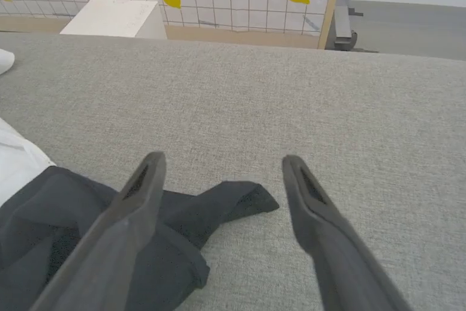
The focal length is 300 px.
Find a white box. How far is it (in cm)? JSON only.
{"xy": [111, 18], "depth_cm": 80.4}
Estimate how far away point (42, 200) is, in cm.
18.0
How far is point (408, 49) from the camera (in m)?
0.825
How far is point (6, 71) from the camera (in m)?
0.331
